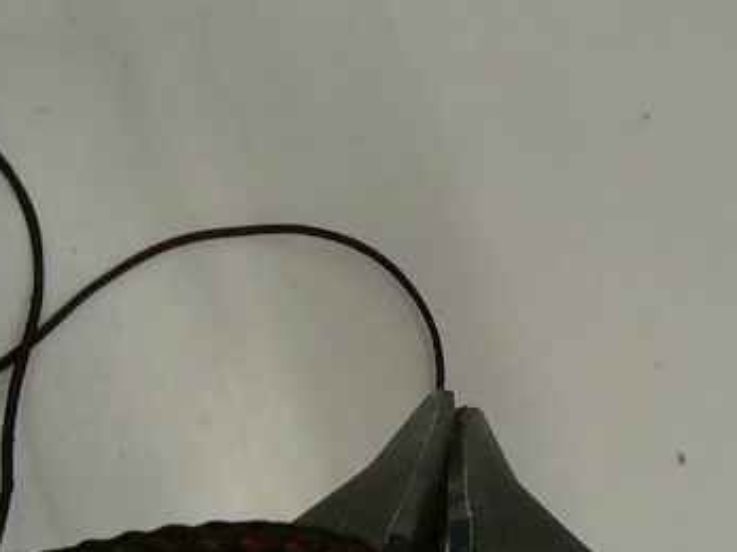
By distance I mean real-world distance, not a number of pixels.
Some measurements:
What's the straight distance from the point at (134,217) over to the point at (665,196)?
0.300 meters
Can you measure the point at (383,378) to the point at (678,168)?
0.230 meters
which is deeper the point at (678,168) or the point at (134,217)
the point at (678,168)
Given the point at (665,196) and the point at (62,544), return the one closer to the camera.
the point at (62,544)
Measure the point at (349,81) to the point at (417,381), straight line.
0.163 meters
Depth estimate for the point at (417,381), please.
0.427 meters
